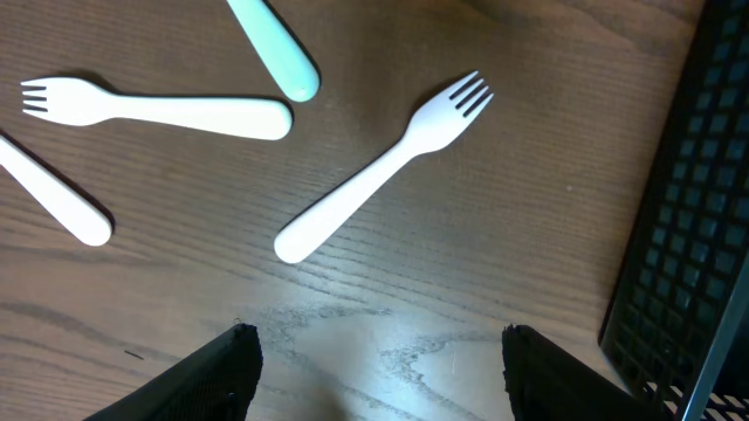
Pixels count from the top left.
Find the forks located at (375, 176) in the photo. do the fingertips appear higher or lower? Lower
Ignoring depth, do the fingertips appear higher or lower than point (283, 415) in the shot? Higher
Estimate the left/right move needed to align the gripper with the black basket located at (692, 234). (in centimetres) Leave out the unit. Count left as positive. -15.5
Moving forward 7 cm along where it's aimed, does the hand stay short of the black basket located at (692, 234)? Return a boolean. True
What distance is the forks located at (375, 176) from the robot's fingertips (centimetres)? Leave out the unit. 14.2
